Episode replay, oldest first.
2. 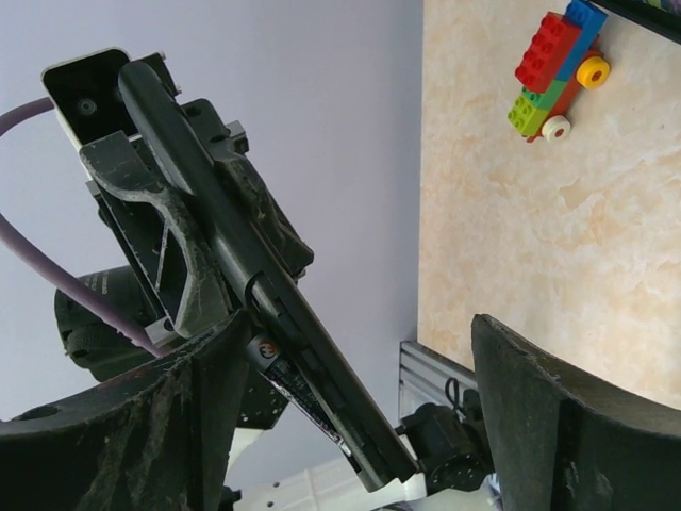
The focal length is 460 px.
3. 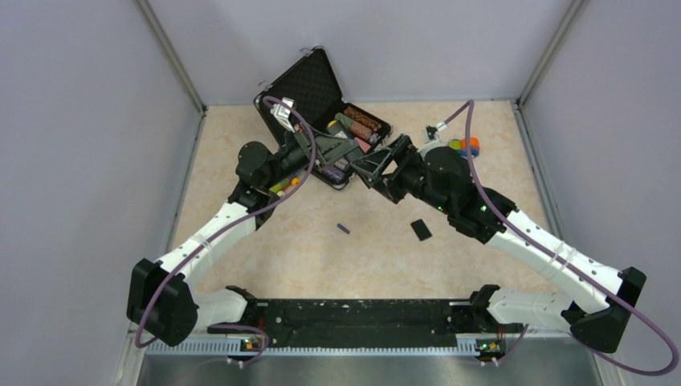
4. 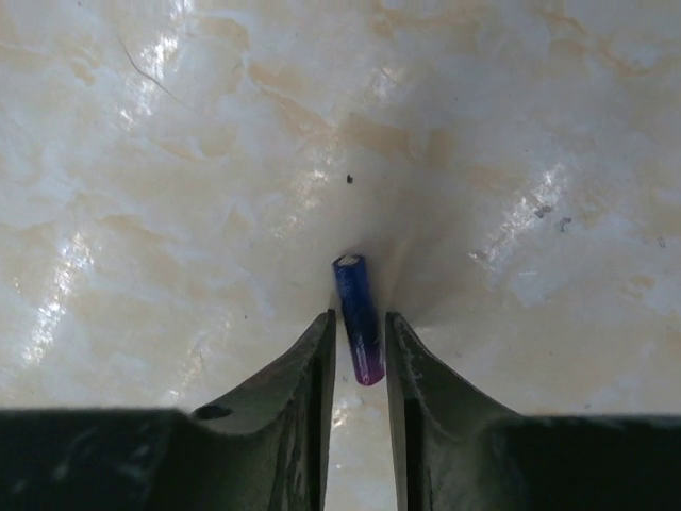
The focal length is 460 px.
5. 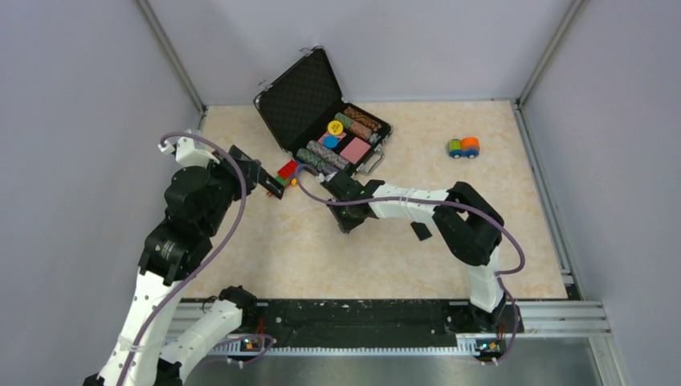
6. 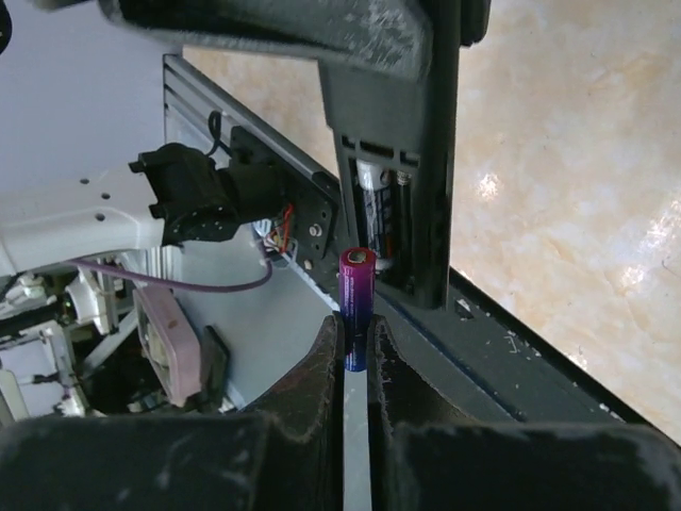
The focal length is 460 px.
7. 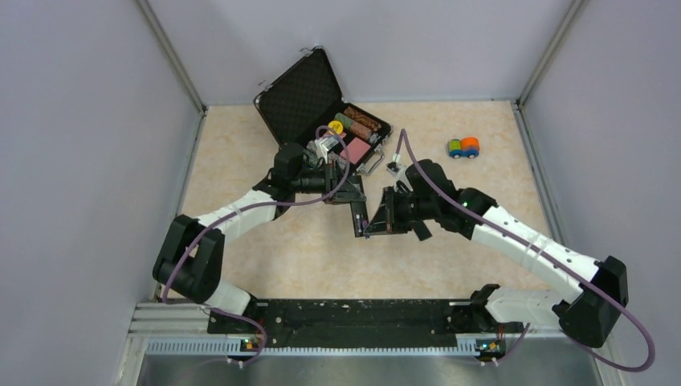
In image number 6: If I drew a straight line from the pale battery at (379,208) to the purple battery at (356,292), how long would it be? They're about 28 millimetres apart.
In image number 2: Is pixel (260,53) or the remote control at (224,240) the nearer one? The remote control at (224,240) is nearer.
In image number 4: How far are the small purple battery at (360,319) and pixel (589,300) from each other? My estimate is 71 millimetres.
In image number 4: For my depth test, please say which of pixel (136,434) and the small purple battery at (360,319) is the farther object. The small purple battery at (360,319), it's more distant.
